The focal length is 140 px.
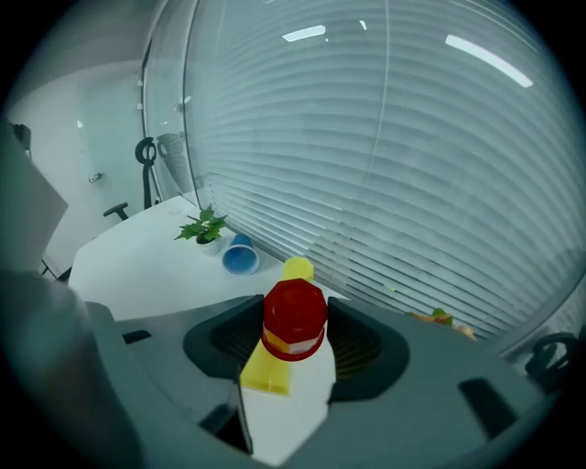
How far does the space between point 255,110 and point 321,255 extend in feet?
1.034

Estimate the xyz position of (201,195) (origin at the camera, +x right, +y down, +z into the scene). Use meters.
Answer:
(-0.346, -0.137, 0.458)

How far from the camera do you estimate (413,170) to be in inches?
5.03

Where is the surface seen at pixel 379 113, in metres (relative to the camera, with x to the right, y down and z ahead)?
(0.101, -0.141, 0.118)

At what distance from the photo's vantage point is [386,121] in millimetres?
119

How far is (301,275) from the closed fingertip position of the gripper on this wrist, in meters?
0.096

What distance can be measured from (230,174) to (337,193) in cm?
28.1

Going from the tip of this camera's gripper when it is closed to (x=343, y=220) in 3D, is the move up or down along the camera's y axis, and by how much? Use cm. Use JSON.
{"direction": "up", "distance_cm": 7.2}

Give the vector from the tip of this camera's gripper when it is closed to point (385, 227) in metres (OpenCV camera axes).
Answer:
(0.140, -0.059, 0.075)

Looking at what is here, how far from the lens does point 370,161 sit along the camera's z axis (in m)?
0.154

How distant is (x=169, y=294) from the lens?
0.681ft

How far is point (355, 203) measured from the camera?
0.194m

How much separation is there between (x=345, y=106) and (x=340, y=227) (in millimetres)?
179

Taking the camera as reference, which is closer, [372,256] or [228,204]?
[372,256]

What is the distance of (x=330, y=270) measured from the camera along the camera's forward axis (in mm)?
286

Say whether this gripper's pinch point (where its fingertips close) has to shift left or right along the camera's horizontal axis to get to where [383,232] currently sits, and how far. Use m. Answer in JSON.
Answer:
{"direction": "right", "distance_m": 0.140}

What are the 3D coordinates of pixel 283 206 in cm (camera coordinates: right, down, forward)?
(-2.2, -5.2, 28.0)

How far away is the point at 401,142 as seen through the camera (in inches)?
4.78

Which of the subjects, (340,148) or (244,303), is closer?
(244,303)

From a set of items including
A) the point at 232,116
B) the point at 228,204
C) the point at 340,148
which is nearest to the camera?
the point at 340,148

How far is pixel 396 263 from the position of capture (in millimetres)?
193

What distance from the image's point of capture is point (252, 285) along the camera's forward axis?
0.255 meters

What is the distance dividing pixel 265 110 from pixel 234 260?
29.4 centimetres

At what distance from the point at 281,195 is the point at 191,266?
0.258m

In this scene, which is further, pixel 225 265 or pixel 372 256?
pixel 225 265

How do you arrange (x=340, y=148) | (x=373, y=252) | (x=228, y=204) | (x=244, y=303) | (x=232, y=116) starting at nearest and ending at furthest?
(x=244, y=303), (x=340, y=148), (x=373, y=252), (x=232, y=116), (x=228, y=204)

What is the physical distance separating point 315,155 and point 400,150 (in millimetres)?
117
